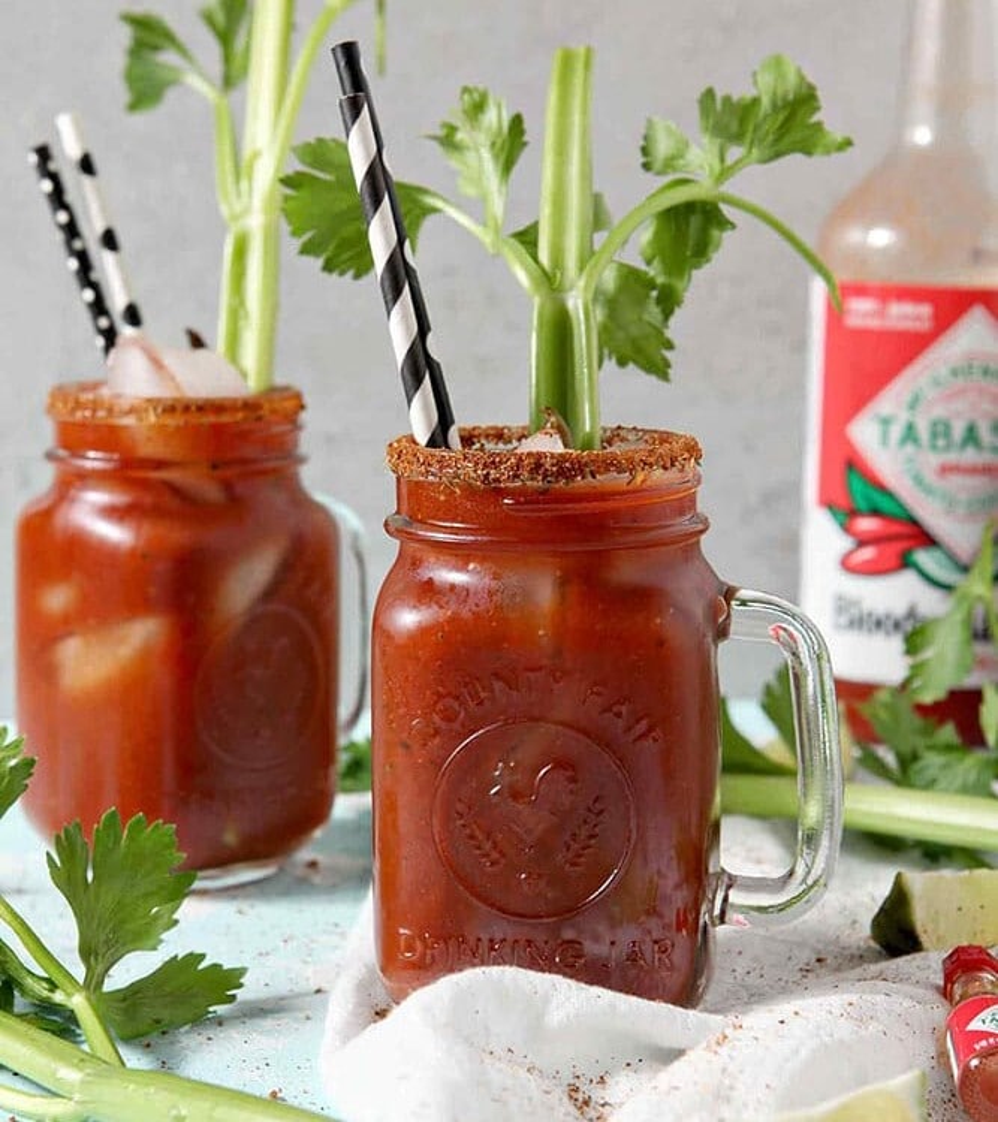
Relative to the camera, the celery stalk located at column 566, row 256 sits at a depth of 67.6 centimeters.
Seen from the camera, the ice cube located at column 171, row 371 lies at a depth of 77.8 centimeters.
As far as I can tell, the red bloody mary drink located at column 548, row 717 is 65.3 centimeters from the camera.
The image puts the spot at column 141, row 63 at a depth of 85.8 centimeters.
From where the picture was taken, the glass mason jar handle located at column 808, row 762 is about 69.0 centimeters away.
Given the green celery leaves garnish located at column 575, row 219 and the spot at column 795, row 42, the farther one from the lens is the spot at column 795, row 42.
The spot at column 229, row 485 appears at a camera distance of 78.1 centimeters.
